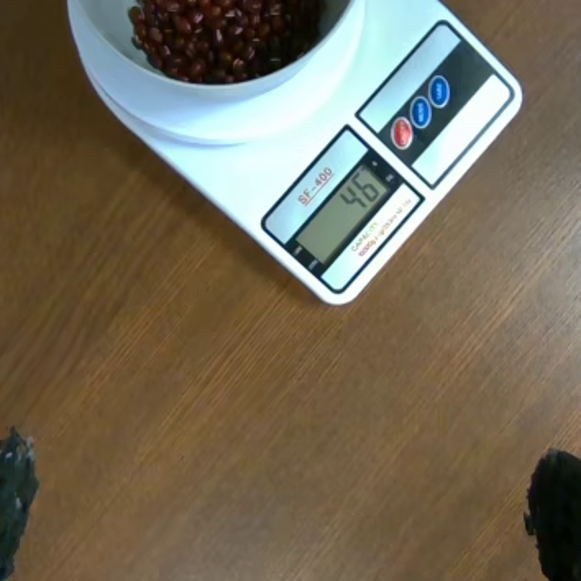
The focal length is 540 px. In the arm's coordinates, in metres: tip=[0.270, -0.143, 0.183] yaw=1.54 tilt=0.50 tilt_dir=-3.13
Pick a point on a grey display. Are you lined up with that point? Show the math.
Grey display: at (343, 212)
Where the gripper would land: (297, 364)
Gap right in the picture ≈ 0.024 m
Gap up in the picture ≈ 0.079 m
Picture right, in the arm's axes = (cos(yaw), sin(yaw)) = (cos(1.54), sin(1.54)) = (0.031, 1.000)
Picture up, in the arm's axes = (-sin(yaw), cos(yaw)) = (-1.000, 0.031)
Move = gap right × picture right + gap up × picture up = 0.024 × (0.031, 1.000) + 0.079 × (-1.000, 0.031) = (-0.078, 0.026) m
New position = tip + move = (0.270, -0.143) + (-0.078, 0.026) = (0.192, -0.117) m
Length of the move = √((-0.078)² + 0.026²) = 0.082 m
Lined up (within 0.02 m)? 0.082 ≥ 0.02, so no
